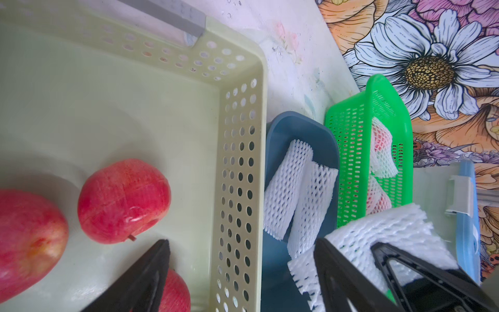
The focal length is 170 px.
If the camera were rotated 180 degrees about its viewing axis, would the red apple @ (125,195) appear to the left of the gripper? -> no
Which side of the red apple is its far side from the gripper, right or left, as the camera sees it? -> left
